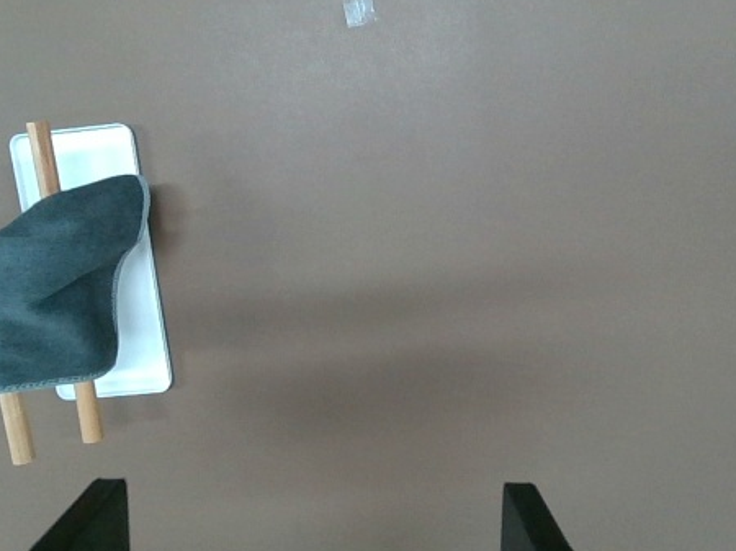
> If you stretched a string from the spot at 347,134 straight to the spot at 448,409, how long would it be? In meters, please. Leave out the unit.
0.261
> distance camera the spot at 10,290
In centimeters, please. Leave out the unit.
41.9
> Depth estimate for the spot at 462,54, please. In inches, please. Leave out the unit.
20.4
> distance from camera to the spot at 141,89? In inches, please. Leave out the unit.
20.7
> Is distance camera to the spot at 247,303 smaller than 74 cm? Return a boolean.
True
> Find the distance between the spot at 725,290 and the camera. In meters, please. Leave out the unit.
0.553
